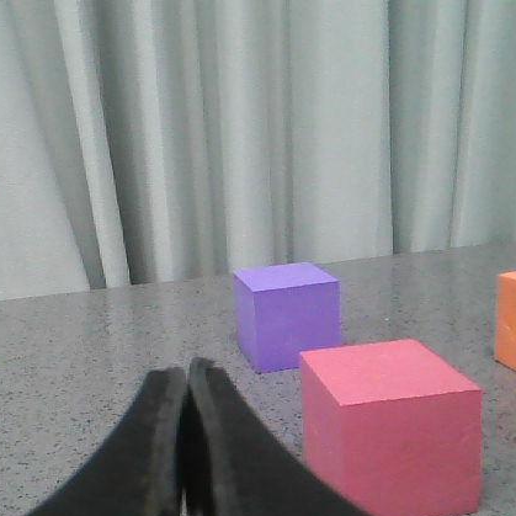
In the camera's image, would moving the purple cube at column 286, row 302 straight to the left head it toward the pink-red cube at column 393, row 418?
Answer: no
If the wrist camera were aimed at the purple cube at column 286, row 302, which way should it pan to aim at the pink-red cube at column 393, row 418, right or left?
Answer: right
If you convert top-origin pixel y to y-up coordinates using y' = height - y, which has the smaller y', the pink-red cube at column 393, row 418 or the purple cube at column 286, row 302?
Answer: the pink-red cube
